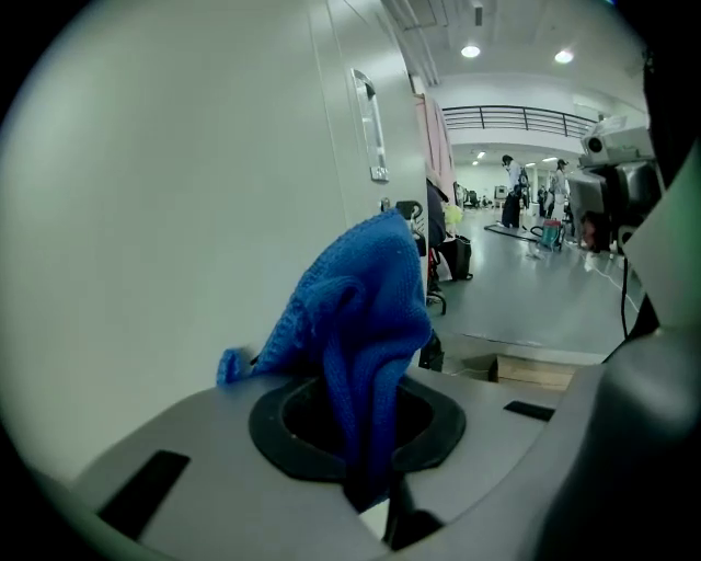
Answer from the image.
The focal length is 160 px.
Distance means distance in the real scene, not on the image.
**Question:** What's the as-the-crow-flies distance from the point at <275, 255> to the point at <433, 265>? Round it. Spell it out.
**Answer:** Ninety-eight centimetres.

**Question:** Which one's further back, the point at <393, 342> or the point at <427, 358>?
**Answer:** The point at <427, 358>.

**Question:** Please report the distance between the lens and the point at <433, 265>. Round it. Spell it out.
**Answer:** Ninety centimetres.

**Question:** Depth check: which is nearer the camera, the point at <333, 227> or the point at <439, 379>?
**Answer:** The point at <439, 379>.

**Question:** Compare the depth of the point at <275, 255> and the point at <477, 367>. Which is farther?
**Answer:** The point at <477, 367>.

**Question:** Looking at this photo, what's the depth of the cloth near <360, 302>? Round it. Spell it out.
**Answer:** Seven centimetres.

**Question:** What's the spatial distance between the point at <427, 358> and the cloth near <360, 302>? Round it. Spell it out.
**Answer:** One hundred centimetres.

